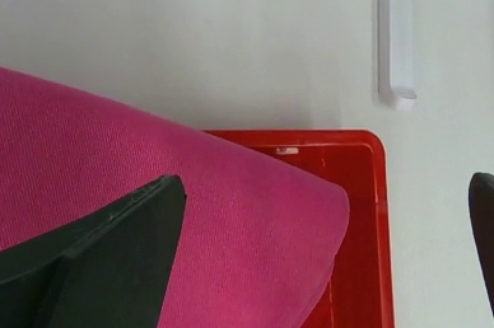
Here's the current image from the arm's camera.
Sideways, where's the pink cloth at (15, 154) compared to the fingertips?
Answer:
Left by 14.9 cm
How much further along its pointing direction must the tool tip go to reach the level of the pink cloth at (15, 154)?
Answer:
5.9 cm
